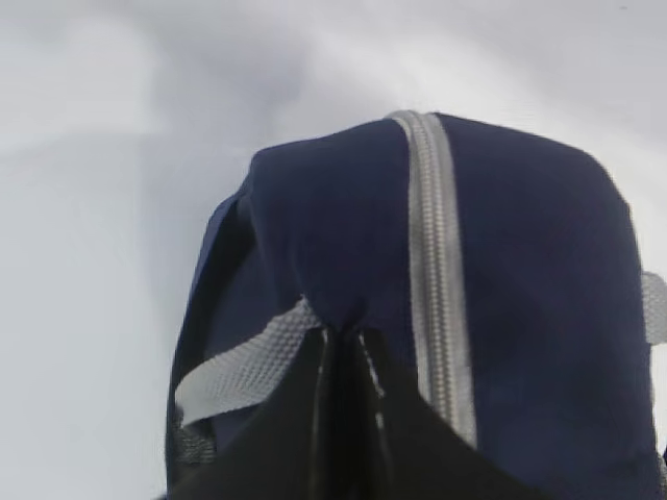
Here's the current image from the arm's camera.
Distance from camera to pixel (435, 18): does it exceed 800 millimetres? Write 1 for yes and 0 for no.

0

How much distance separates the camera from pixel (271, 25)? Tell me briefly.

Estimated at 359 millimetres.

what's the gap in depth from pixel (291, 441) to pixel (65, 321)
Tell me briefly.

About 235 millimetres further away.

Let me know the depth of pixel (290, 128). Tell me briefly.

Around 346 millimetres.

Depth of pixel (3, 243) from the viewer? Tell me briefly.

Looks like 308 millimetres.

Checking: how far is pixel (510, 451) from my camera right now? Answer in a sentence.

Pixel (510, 451) sits about 139 millimetres away.

Pixel (291, 441) from pixel (290, 128), distance? Answer in a sentence.

That's roughly 291 millimetres.

